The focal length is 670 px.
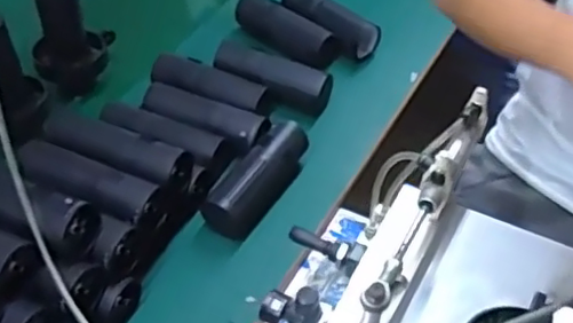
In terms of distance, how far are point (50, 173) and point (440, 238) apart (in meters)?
0.424

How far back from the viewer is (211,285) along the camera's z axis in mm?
735

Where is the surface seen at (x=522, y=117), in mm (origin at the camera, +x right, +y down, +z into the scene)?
(303, -54, 869)

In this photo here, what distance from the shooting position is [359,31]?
1034mm

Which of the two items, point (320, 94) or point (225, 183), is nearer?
point (225, 183)

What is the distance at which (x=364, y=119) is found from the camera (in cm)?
94.8

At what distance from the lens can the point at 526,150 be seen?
0.846m

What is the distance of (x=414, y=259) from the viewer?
0.613m

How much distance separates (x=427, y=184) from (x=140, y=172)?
0.360 m

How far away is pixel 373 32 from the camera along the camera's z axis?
1.042 m

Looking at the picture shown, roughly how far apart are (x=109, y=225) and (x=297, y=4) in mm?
535

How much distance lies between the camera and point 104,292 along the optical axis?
2.169 ft

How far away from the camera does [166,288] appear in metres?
0.731

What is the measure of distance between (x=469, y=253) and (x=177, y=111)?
0.409 m

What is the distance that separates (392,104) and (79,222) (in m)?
0.500

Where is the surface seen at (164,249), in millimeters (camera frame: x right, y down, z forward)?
(-143, 104, 777)

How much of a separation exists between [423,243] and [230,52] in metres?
0.467

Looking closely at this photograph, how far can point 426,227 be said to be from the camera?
2.034 ft

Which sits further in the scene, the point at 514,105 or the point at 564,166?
the point at 514,105

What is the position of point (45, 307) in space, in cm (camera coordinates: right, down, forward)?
(-22.3, 13.6, 61.1)
